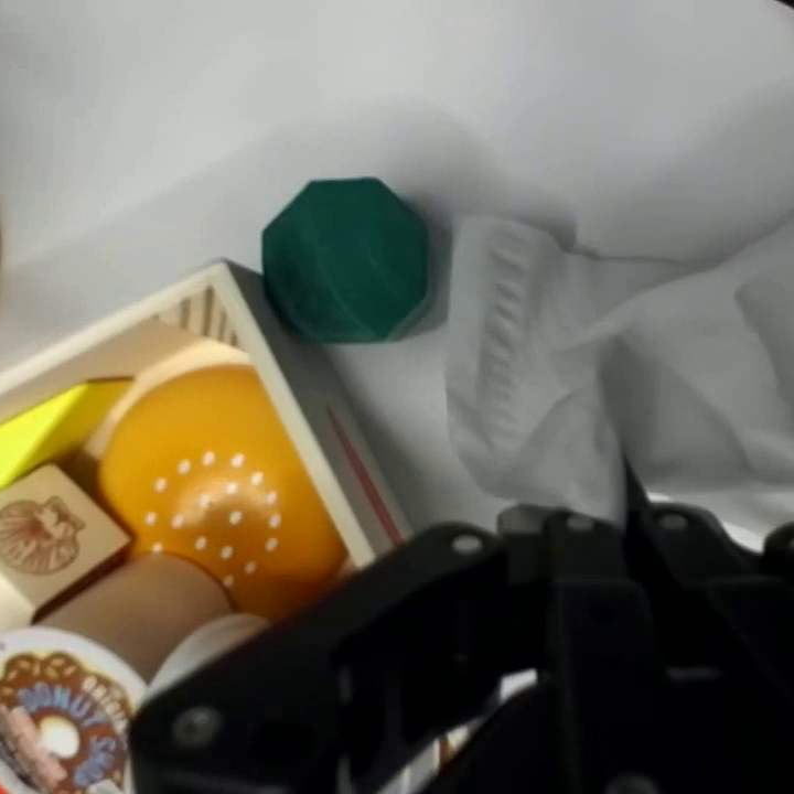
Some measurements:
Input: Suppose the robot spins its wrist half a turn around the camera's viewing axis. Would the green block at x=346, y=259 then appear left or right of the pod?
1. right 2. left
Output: 2. left
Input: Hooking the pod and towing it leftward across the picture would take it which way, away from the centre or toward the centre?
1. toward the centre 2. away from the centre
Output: 2. away from the centre
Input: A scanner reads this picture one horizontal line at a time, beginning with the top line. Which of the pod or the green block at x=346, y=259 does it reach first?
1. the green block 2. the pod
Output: 1. the green block
